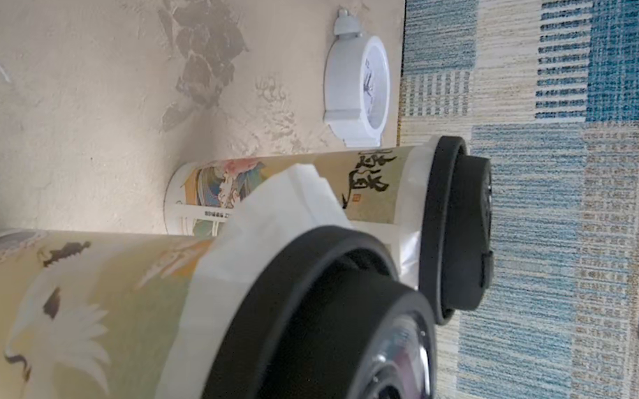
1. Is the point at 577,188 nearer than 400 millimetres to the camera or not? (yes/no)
no
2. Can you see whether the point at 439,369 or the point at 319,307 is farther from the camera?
the point at 439,369
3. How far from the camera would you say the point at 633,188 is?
about 720 millimetres
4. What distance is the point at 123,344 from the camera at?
about 91 millimetres
